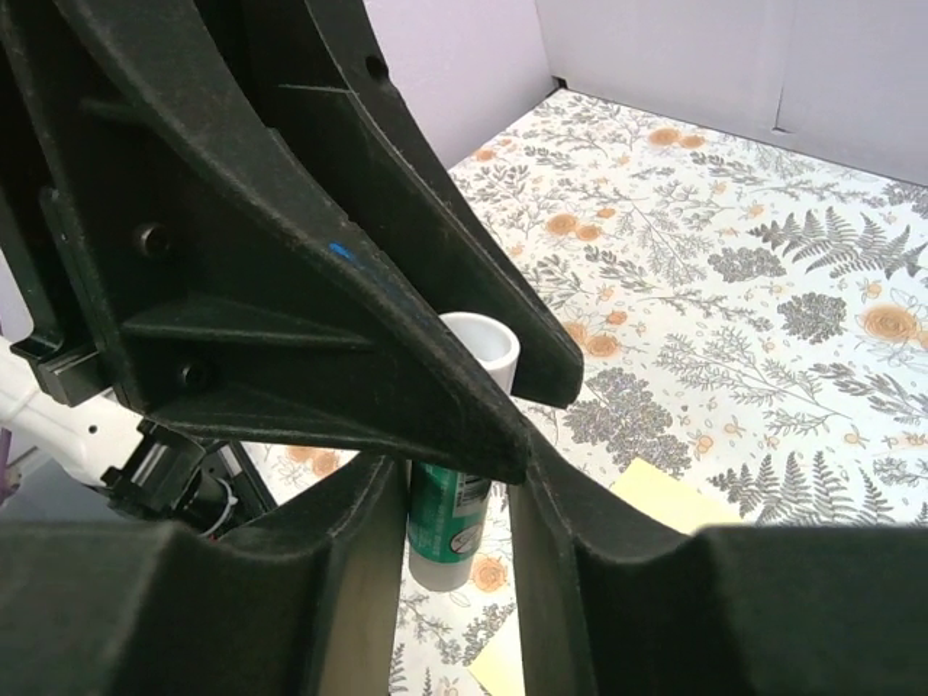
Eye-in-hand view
How long is a straight line from the fingertips to the glue stick in centimetres? No need to be exact. Don't use digits.
=> three centimetres
